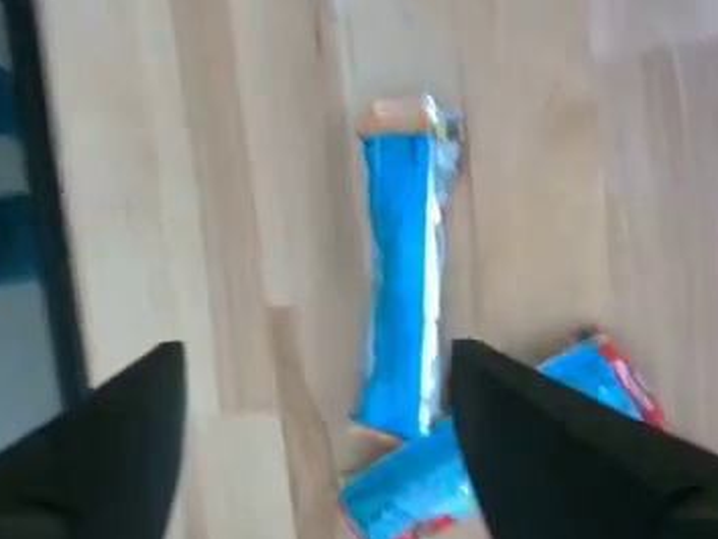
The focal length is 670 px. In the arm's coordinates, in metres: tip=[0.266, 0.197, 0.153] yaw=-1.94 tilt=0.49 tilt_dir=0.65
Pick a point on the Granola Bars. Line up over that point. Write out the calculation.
Granola Bars: at (397, 277)
Going straight down, the gripper lands at: (468, 270)
Gap right in the image ≈ -0.022 m
Gap up in the image ≈ -0.002 m
Image right, in the arm's axes = (cos(yaw), sin(yaw)) = (cos(-1.94), sin(-1.94)) = (-0.361, -0.933)
Image up, in the arm's axes = (-sin(yaw), cos(yaw)) = (0.933, -0.361)
Move = gap right × image right + gap up × image up = -0.022 × (-0.361, -0.933) + (-0.002) × (0.933, -0.361) = (0.006, 0.021) m
New position = tip + move = (0.266, 0.197) + (0.006, 0.021) = (0.272, 0.218) m
Length of the move = √(0.006² + 0.021²) = 0.022 m
Lined up to begin with (within 0.02 m)? 0.022 ≥ 0.02, so no
